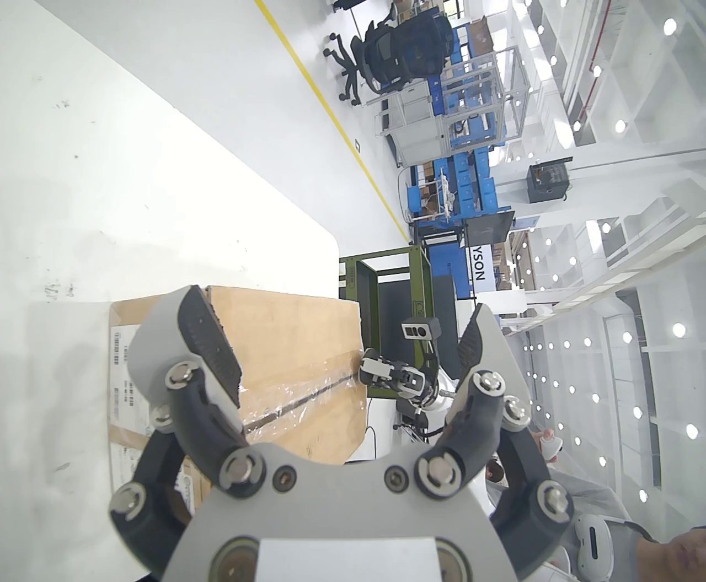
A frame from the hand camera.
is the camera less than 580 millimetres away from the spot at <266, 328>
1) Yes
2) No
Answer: 1) Yes
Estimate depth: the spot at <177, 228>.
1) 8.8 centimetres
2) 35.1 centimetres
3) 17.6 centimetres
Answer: 2) 35.1 centimetres
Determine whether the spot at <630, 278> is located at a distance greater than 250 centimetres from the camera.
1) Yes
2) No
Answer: 1) Yes
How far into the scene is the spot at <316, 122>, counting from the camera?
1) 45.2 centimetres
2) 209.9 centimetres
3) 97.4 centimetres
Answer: 2) 209.9 centimetres
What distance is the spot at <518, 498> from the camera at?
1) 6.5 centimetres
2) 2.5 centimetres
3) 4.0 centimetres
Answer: 1) 6.5 centimetres
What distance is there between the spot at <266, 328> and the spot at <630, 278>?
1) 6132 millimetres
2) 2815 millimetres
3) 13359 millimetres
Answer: 1) 6132 millimetres
